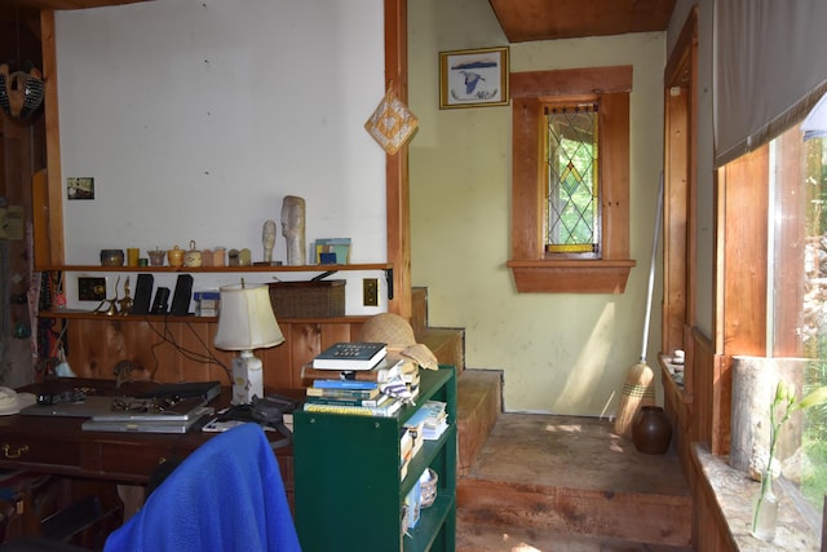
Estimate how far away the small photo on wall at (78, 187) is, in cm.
297.1
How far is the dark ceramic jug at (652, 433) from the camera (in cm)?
330.5
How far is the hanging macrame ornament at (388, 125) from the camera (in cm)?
257.0
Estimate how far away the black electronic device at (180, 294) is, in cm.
281.6
